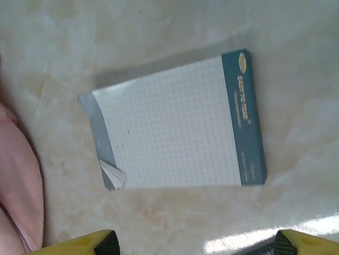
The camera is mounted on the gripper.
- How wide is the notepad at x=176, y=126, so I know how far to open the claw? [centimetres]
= 9.1
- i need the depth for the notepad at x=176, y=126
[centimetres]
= 18.5
